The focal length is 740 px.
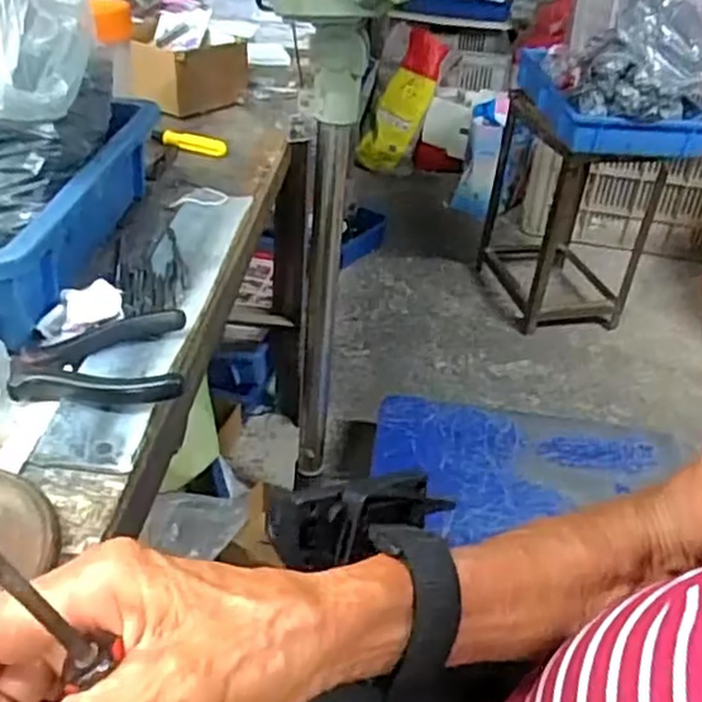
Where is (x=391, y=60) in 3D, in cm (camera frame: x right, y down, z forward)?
(12.7, -90.8, 226.3)

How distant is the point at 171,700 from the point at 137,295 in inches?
13.17

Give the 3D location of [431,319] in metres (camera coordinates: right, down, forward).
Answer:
(0.187, -0.074, 1.704)

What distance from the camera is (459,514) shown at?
3.469 feet

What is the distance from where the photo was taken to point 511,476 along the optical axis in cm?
113.9

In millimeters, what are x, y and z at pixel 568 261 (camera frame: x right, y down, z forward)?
(556, -230, 1872)

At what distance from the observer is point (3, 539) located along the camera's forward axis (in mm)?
336

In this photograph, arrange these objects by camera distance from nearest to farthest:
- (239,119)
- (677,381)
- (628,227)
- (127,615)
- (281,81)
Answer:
(127,615), (239,119), (281,81), (677,381), (628,227)

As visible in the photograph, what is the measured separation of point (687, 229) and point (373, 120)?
99.8cm

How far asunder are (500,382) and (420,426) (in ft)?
1.256

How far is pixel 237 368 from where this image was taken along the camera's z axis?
129.1 centimetres

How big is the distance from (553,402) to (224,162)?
3.243 feet

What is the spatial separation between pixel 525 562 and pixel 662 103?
47.89 inches

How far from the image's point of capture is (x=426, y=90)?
230.7 centimetres

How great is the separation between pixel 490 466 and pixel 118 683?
38.84 inches

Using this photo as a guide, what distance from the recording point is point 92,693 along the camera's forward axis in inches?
8.37

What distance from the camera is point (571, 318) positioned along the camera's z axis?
1662 mm

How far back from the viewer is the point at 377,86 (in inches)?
89.21

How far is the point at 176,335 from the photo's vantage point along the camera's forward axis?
465 millimetres

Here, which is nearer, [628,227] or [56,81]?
[56,81]

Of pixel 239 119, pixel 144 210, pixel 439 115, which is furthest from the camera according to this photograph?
pixel 439 115

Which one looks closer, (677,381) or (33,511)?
(33,511)

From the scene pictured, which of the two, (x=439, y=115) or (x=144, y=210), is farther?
(x=439, y=115)
